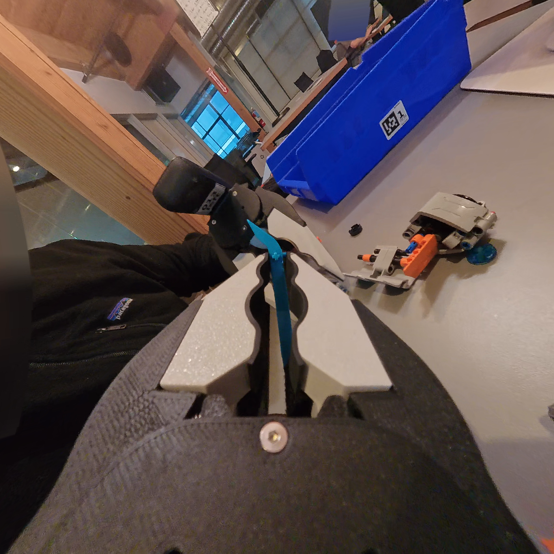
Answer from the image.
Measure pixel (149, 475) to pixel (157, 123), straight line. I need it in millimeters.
5509 mm

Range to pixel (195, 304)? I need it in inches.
3.6 in

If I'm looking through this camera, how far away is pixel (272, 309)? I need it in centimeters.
30.8 cm

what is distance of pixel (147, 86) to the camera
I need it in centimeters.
453.9 cm

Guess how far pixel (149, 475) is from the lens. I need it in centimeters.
4.4 cm

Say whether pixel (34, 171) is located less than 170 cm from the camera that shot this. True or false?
False

